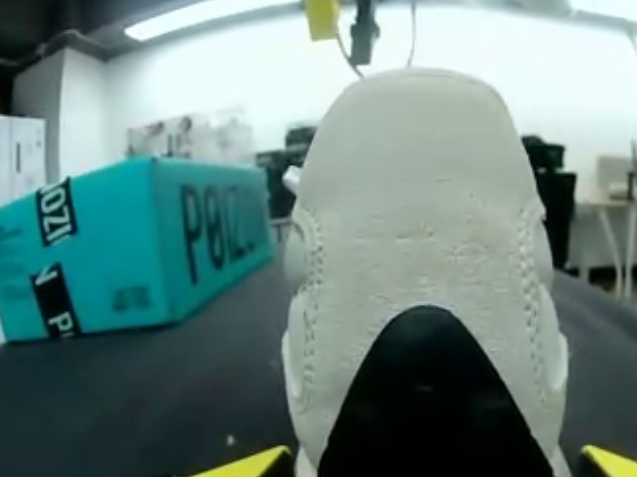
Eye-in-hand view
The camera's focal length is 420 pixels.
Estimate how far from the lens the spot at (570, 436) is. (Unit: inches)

5 inches

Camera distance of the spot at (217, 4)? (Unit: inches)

113 inches

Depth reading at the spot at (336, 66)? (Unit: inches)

125 inches

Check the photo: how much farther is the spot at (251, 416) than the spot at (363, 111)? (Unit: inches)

4 inches

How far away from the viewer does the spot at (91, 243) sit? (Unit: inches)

15 inches

